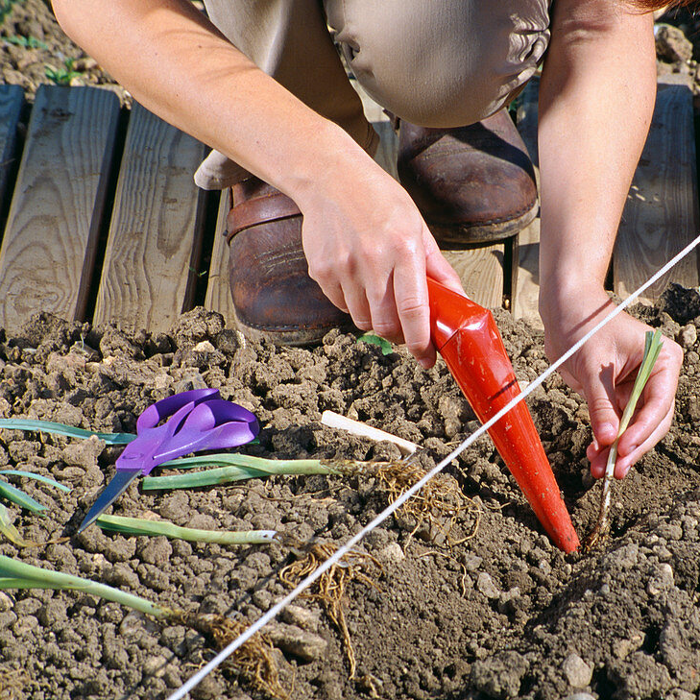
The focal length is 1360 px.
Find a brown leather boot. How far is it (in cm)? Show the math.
Pixel: (274, 271)
Edge pixels: (244, 181), (299, 345)
Size in pixels = sqrt((299 - 244)^2 + (345 - 181)^2) = 173 px
True size: about 14.8 cm
Distance = focal length * true size / size in pixels = 1360 * 14.8 / 173 = 116.3 cm
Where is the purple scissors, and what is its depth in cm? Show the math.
Pixel: (177, 437)
Edge pixels: (77, 528), (235, 403)
Size in pixels = sqrt((235 - 77)^2 + (528 - 403)^2) = 201 px
True size: about 14.9 cm
Distance = focal length * true size / size in pixels = 1360 * 14.9 / 201 = 100.8 cm
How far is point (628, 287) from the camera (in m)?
1.215
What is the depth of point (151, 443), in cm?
99.4
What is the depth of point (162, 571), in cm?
92.0
